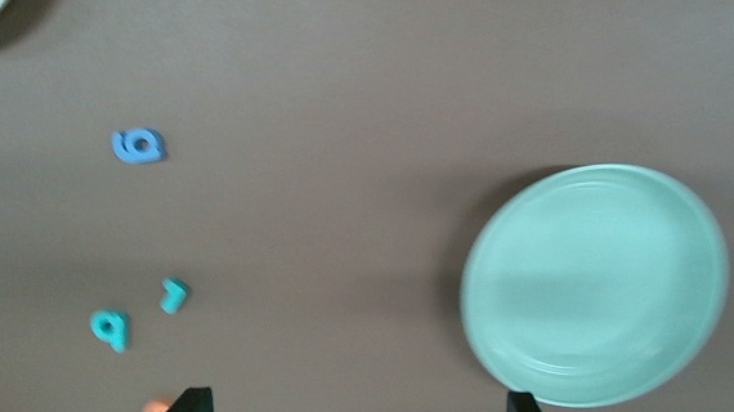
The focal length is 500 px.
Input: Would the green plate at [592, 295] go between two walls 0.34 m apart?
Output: yes
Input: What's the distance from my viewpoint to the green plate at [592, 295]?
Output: The depth is 399 mm.
